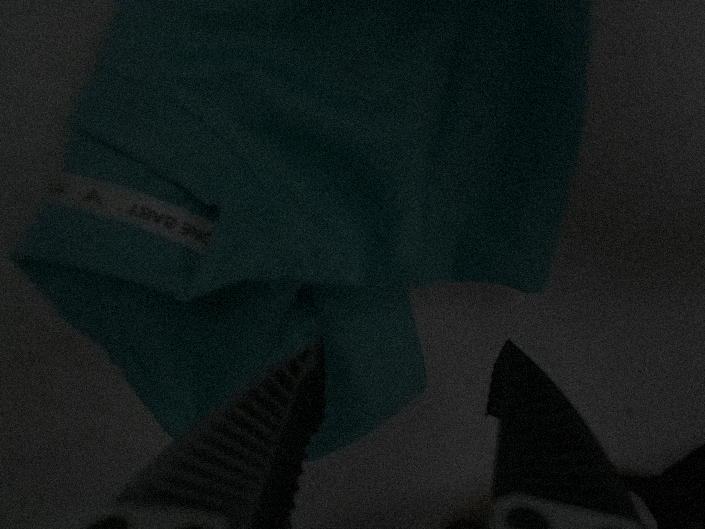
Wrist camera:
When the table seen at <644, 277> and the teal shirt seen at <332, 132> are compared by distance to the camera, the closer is the teal shirt.
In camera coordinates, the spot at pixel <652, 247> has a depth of 0.19 m.
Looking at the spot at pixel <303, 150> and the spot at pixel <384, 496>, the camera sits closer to the spot at pixel <303, 150>.
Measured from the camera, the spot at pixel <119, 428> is 0.23 m away.
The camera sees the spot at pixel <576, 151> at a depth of 0.17 m.
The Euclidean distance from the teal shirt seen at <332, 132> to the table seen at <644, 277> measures 0.13 m.
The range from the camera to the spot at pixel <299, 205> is 0.18 m.
